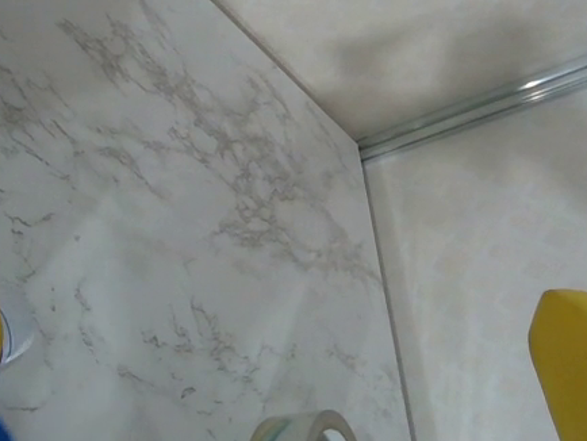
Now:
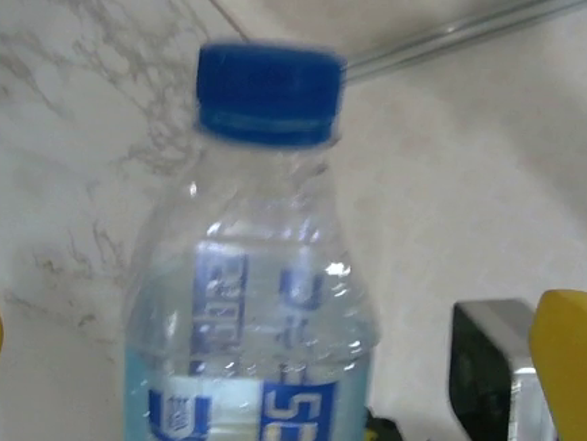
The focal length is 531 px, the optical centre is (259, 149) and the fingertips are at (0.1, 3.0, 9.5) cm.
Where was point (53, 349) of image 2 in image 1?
[160, 421]
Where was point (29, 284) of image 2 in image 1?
[138, 359]
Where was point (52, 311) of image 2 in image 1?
[158, 384]
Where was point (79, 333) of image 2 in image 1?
[181, 405]
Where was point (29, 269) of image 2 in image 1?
[137, 345]
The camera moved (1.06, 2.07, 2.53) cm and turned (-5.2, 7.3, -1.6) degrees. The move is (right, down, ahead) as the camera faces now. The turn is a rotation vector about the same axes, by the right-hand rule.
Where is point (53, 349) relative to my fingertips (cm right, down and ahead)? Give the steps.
Same point in image 1: (160, 421)
Lens distortion: small
Without the rotation = (160, 421) rotated by (5.2, -7.3, 1.6) degrees = (87, 367)
Shift in x = 87 - 53 = 34 px
Pixels from centre = 87 - 259 = -172 px
Depth = (focal length * move right - pixels from centre * move ahead) / shift = (531 * 1.06 - (-172) * 2.53) / 34 = (562.86 - (-435.16)) / 34 = 998.02 / 34 = 29.4 cm
Right of the camera ~ -11.5 cm
Down from the camera ~ 11.2 cm
From the fingertips = (right, down, depth) - fingertips = (-11.5, 11.2, 29.4) - (0.1, 3.0, 9.5) = (-11.6, 8.2, 19.9) cm
Between the fingers? no
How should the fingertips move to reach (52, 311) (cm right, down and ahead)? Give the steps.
Same point in image 1: (158, 384)
Lens distortion: small
Without the rotation = (158, 384) rotated by (5.2, -7.3, 1.6) degrees = (85, 331)
Shift in x = 85 - 52 = 33 px
Pixels from centre = 85 - 259 = -174 px
Depth = (focal length * move right - pixels from centre * move ahead) / shift = (531 * 1.06 - (-174) * 2.53) / 33 = (562.86 - (-440.22)) / 33 = 1003.08 / 33 = 30.4 cm
Right of the camera ~ -11.9 cm
Down from the camera ~ 9.4 cm
From the fingertips = (right, down, depth) - fingertips = (-11.9, 9.4, 30.4) - (0.1, 3.0, 9.5) = (-12.0, 6.4, 20.9) cm
Between the fingers? no
